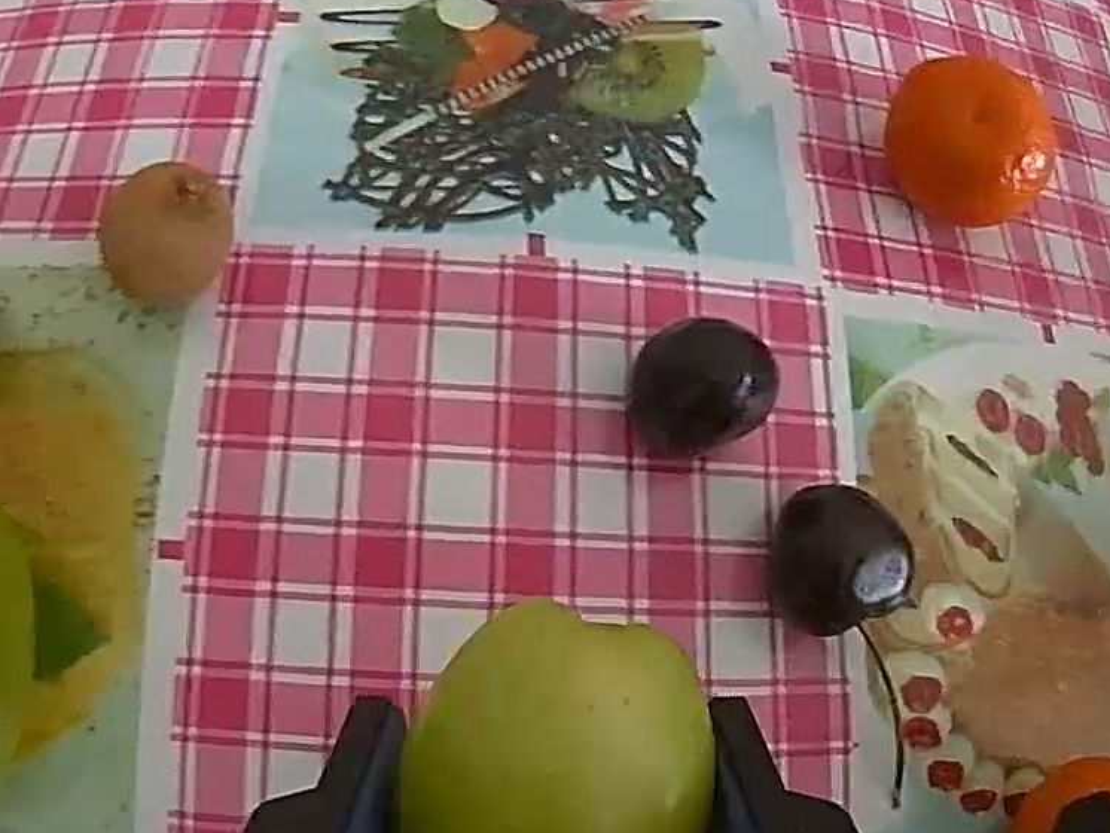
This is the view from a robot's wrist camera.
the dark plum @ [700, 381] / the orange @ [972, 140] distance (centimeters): 9
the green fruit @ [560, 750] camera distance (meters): 0.09
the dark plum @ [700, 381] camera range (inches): 6
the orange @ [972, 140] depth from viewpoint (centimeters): 17
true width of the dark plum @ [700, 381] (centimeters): 3
